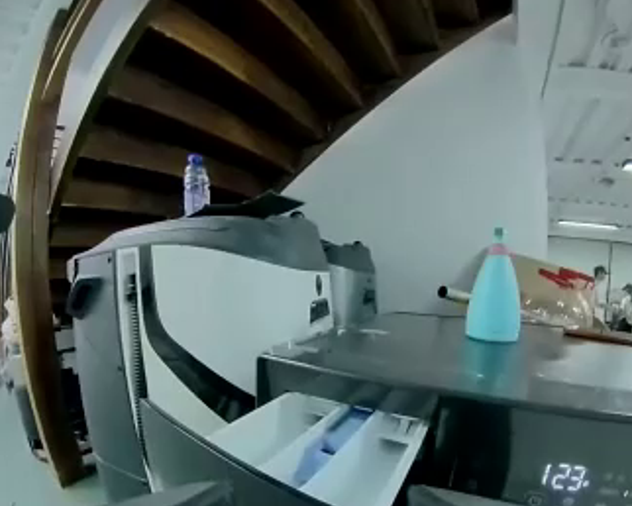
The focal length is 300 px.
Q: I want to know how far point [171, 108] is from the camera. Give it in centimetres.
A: 122.6 cm.
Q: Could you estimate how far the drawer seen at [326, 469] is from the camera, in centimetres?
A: 17.8 cm.
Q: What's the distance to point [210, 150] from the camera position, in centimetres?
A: 160.2 cm.
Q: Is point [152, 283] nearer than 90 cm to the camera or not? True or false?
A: True.
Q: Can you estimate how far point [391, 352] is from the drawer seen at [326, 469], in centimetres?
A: 17.8 cm.
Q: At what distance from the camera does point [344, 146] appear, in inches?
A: 73.8 in.
